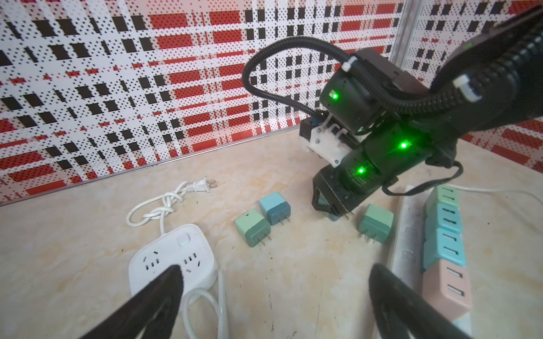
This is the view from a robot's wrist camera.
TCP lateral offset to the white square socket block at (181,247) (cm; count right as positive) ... -13.1
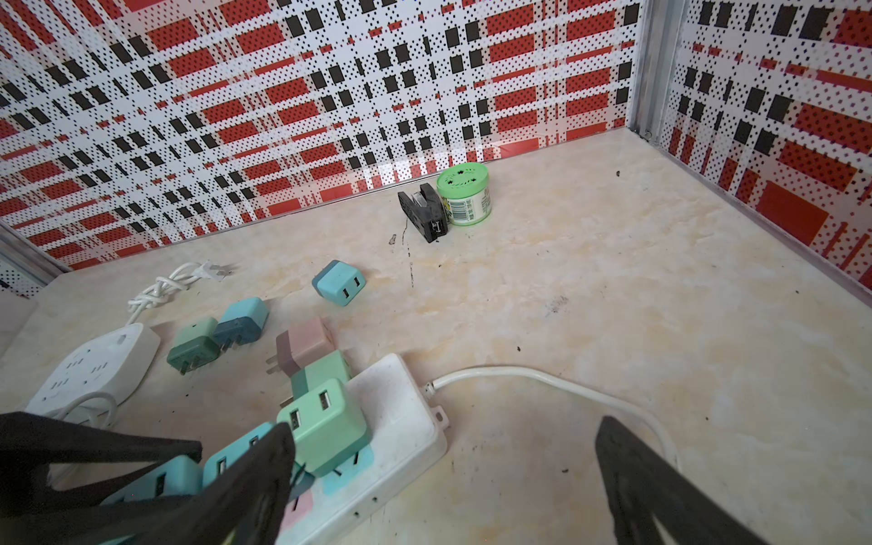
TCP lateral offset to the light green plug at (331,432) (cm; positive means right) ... -6.3
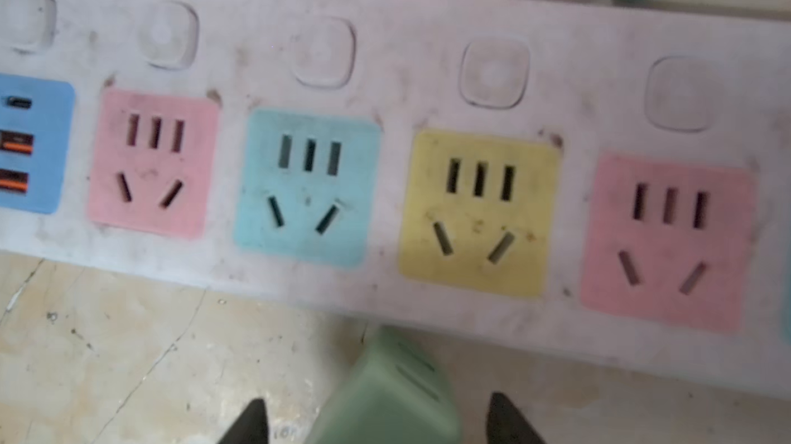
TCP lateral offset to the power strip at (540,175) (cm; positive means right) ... +4.0
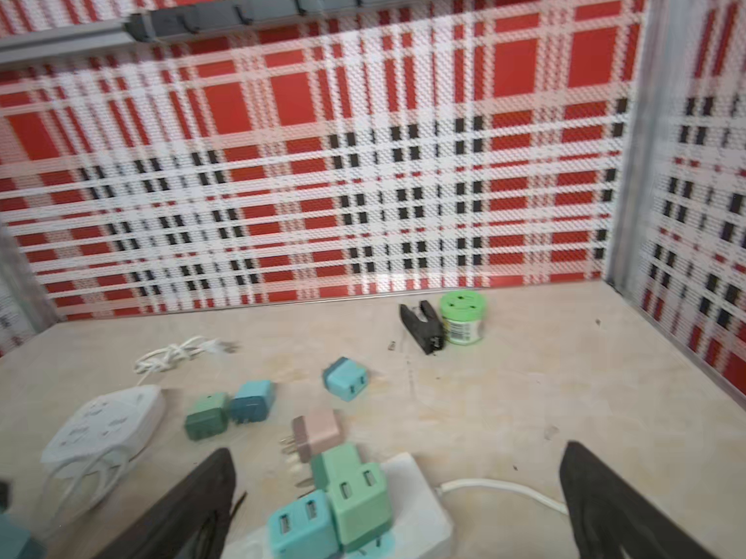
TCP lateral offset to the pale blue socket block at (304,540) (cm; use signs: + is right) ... -5.7
